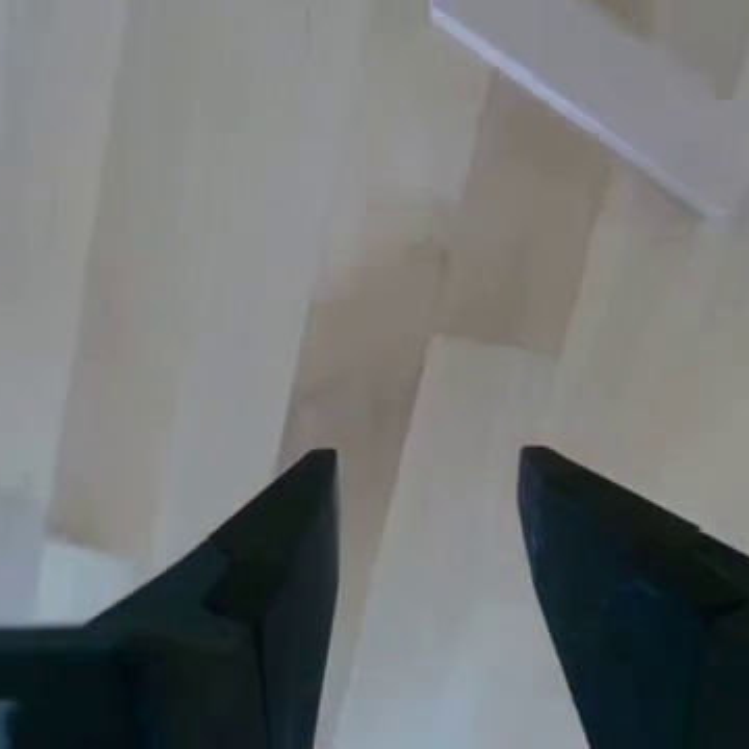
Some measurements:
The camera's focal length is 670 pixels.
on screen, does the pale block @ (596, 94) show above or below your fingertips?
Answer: Above
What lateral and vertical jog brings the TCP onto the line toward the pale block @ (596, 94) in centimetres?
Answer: Right 7.0 centimeters, then up 6.5 centimeters
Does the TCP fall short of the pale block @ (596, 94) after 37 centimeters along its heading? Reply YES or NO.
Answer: NO
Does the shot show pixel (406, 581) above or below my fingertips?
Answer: Below
